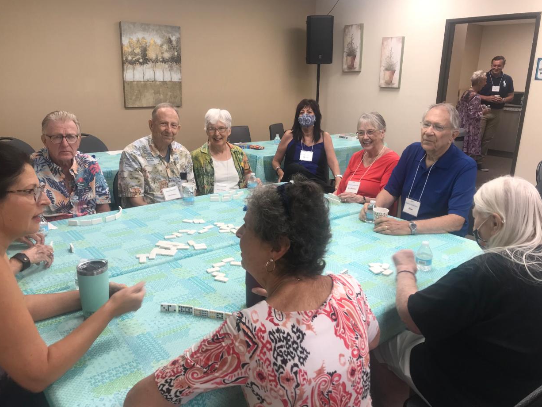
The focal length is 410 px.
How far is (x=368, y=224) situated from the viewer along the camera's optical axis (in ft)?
7.87

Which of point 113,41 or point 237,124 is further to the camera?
point 237,124

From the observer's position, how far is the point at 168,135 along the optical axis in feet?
9.94

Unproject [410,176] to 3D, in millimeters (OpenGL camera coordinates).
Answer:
(949, 184, -2759)

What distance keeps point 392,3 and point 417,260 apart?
5.90 m

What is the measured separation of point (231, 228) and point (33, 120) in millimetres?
4119

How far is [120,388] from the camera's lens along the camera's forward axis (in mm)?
1059

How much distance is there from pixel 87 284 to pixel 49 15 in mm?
4963

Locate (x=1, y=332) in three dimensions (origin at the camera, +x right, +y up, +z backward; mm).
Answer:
(-628, -300, -948)

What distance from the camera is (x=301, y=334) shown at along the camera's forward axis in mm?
944

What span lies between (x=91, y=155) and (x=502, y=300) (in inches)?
157

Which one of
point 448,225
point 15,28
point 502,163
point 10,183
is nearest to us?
point 10,183

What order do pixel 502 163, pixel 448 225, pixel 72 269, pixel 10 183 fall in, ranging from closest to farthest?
pixel 10 183 → pixel 72 269 → pixel 448 225 → pixel 502 163

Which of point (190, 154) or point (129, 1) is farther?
point (129, 1)

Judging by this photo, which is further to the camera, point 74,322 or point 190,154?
point 190,154

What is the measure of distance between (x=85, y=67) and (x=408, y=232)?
4872mm

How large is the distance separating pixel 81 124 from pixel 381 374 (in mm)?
4987

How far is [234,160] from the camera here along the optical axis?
11.6 ft

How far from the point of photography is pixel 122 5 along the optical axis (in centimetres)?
550

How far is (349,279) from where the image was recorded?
1188mm

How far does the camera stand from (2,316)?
95 centimetres

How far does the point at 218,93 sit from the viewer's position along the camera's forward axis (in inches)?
263

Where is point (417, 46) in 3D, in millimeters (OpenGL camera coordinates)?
(2263, 2428, -6304)
